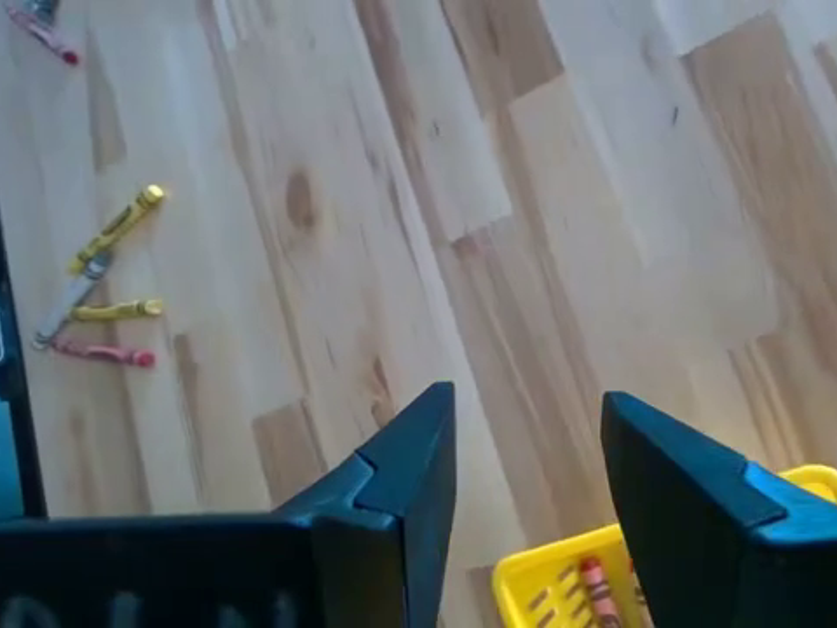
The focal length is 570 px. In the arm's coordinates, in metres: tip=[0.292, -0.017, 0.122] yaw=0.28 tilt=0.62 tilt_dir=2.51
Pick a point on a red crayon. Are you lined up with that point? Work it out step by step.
Red crayon: at (593, 578)
Spot straight below the gripper: (647, 395)
Gap right in the picture ≈ -0.021 m
Gap up in the picture ≈ -0.072 m
Picture right, in the arm's axes = (cos(yaw), sin(yaw)) = (cos(0.28), sin(0.28)) = (0.961, 0.276)
Picture up, in the arm's axes = (-sin(yaw), cos(yaw)) = (-0.276, 0.961)
Move = gap right × picture right + gap up × picture up = -0.021 × (0.961, 0.276) + (-0.072) × (-0.276, 0.961) = (0.000, -0.075) m
Target = tip + move = (0.292, -0.017) + (0.000, -0.075) = (0.292, -0.092) m
Distance to move = √(0.000² + (-0.075)²) = 0.075 m
Lined up (within 0.02 m)? 0.075 ≥ 0.02, so no
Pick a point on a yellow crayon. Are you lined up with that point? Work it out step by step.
Yellow crayon: at (149, 199)
Spot straight below the gripper: (647, 395)
Gap right in the picture ≈ -0.288 m
Gap up in the picture ≈ 0.113 m
Picture right, in the arm's axes = (cos(yaw), sin(yaw)) = (cos(0.28), sin(0.28)) = (0.961, 0.276)
Picture up, in the arm's axes = (-sin(yaw), cos(yaw)) = (-0.276, 0.961)
Move = gap right × picture right + gap up × picture up = -0.288 × (0.961, 0.276) + 0.113 × (-0.276, 0.961) = (-0.308, 0.029) m
Target = tip + move = (0.292, -0.017) + (-0.308, 0.029) = (-0.016, 0.012) m
Distance to move = √((-0.308)² + 0.029²) = 0.309 m
Lined up (within 0.02 m)? 0.309 ≥ 0.02, so no
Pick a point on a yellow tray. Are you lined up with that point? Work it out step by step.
Yellow tray: at (536, 576)
Spot straight below the gripper: (647, 395)
Gap right in the picture ≈ -0.035 m
Gap up in the picture ≈ -0.065 m
Picture right, in the arm's axes = (cos(yaw), sin(yaw)) = (cos(0.28), sin(0.28)) = (0.961, 0.276)
Picture up, in the arm's axes = (-sin(yaw), cos(yaw)) = (-0.276, 0.961)
Move = gap right × picture right + gap up × picture up = -0.035 × (0.961, 0.276) + (-0.065) × (-0.276, 0.961) = (-0.016, -0.072) m
Target = tip + move = (0.292, -0.017) + (-0.016, -0.072) = (0.276, -0.089) m
Distance to move = √((-0.016)² + (-0.072)²) = 0.074 m
Lined up (within 0.02 m)? 0.074 ≥ 0.02, so no
